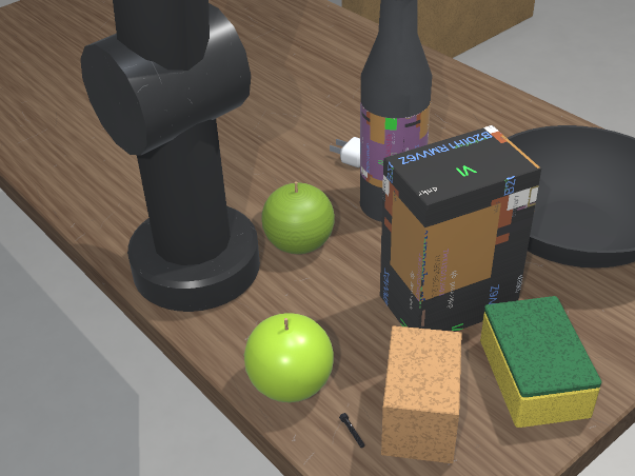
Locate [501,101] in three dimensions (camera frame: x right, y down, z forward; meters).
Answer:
(0.200, -0.149, 0.960)

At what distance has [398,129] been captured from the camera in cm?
74.1

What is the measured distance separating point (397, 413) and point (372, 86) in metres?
0.28

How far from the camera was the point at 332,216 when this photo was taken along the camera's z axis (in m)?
0.76

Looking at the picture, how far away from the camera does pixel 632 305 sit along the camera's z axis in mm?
723

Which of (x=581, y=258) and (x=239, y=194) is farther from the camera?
(x=239, y=194)

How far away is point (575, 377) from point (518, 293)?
10.9 centimetres

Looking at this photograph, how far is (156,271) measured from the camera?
0.72 meters

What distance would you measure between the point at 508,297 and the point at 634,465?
0.90 meters

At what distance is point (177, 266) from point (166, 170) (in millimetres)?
99

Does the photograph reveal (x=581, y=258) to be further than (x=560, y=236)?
No

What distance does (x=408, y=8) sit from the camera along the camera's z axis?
27.07 inches

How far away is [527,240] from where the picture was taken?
0.67 m

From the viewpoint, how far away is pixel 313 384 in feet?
2.06

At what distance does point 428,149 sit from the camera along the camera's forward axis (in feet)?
2.13

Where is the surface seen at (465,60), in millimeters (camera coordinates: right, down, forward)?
(416, -499, 2470)

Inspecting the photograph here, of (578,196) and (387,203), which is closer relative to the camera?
(387,203)
